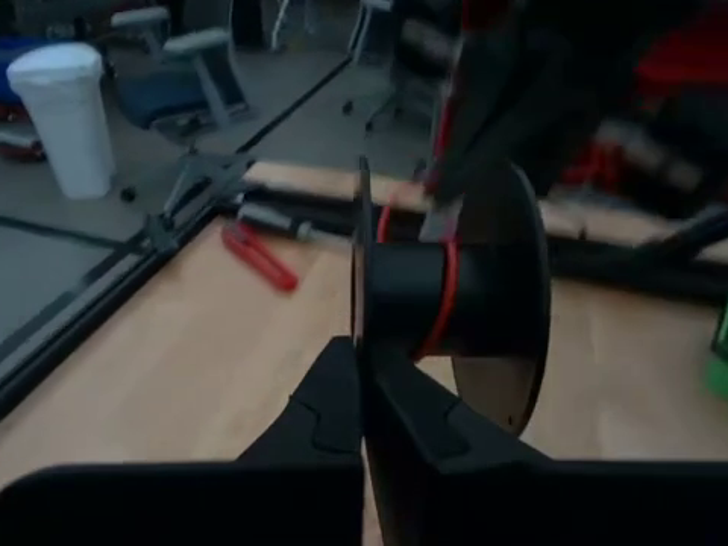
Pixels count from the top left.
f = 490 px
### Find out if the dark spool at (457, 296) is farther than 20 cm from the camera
no

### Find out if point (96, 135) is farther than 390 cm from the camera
no

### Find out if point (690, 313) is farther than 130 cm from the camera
no

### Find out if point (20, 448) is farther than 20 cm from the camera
yes

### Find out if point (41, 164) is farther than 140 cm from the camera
yes

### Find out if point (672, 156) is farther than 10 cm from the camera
yes

